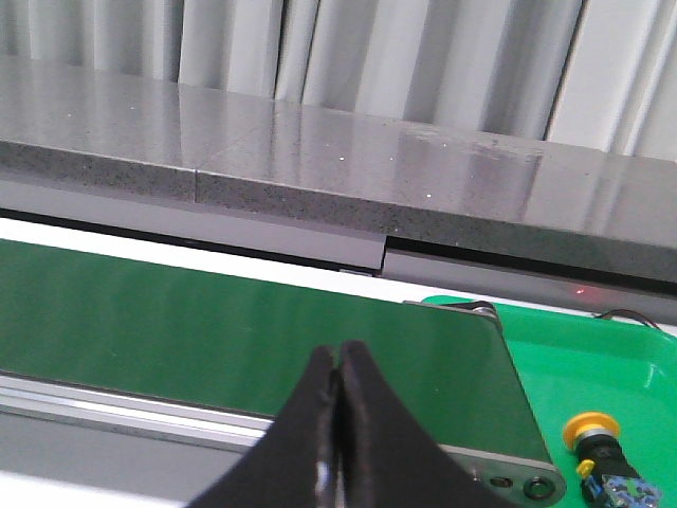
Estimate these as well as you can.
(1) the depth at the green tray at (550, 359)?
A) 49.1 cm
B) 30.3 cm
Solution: A
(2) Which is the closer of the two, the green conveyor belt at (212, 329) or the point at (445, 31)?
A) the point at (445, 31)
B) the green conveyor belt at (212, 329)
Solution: B
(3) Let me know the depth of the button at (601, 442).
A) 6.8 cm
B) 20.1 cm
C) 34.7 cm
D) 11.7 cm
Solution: C
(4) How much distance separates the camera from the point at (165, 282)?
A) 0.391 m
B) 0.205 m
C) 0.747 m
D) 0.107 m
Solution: A
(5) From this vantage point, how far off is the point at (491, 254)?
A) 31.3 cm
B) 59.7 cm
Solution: B
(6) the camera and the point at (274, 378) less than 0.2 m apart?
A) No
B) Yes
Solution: A
